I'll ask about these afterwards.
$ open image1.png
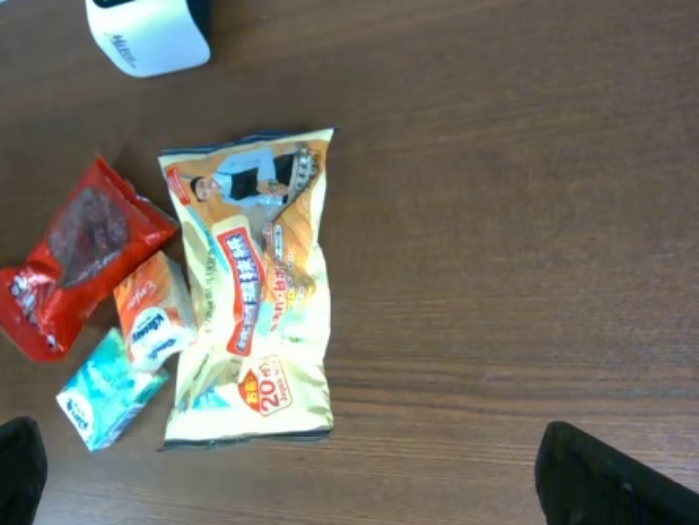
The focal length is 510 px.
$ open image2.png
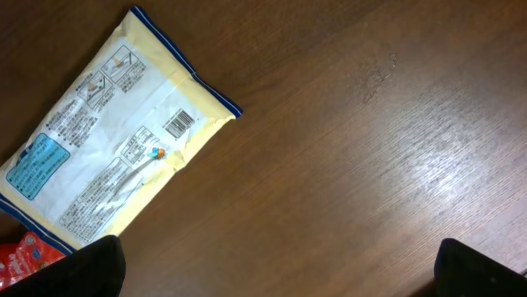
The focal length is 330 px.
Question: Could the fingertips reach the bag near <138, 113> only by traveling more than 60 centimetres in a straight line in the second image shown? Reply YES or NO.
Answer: NO.

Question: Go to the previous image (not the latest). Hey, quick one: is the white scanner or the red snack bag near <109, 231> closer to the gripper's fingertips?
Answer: The red snack bag.

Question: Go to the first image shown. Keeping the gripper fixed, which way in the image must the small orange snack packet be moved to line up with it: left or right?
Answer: Right.

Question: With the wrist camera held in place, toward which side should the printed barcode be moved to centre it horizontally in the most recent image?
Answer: Right.

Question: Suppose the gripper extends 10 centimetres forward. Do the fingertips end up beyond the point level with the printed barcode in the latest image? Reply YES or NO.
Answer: NO.

